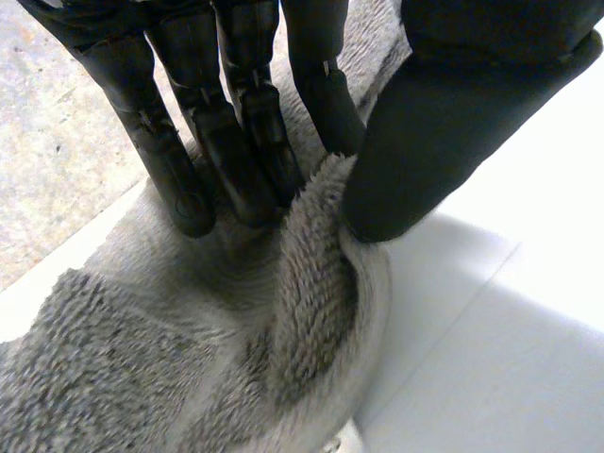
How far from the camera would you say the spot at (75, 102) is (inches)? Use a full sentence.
The camera sees the spot at (75, 102) at a depth of 19.4 in.
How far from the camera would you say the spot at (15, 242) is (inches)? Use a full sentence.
The camera sees the spot at (15, 242) at a depth of 19.5 in.
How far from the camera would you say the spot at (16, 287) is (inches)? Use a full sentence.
The camera sees the spot at (16, 287) at a depth of 18.5 in.
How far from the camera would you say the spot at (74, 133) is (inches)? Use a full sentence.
The camera sees the spot at (74, 133) at a depth of 19.7 in.
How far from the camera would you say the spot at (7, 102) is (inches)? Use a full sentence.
The camera sees the spot at (7, 102) at a depth of 18.1 in.
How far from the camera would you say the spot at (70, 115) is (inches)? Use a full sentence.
The camera sees the spot at (70, 115) at a depth of 19.4 in.
